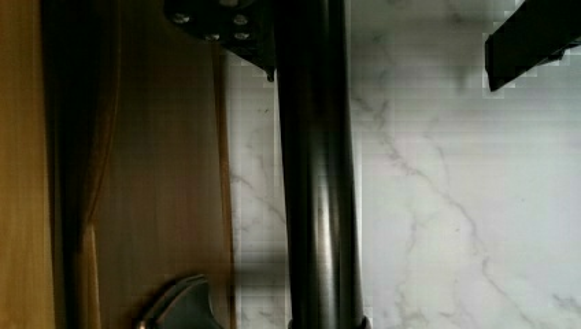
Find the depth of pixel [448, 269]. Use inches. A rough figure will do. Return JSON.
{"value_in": 8}

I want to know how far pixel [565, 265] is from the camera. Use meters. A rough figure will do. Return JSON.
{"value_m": 0.19}

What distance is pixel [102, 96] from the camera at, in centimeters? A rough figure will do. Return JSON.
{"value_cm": 11}

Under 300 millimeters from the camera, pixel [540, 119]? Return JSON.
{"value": true}

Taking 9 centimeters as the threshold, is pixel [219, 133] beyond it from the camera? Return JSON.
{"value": true}

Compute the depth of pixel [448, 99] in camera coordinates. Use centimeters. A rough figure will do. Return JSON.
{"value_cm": 20}

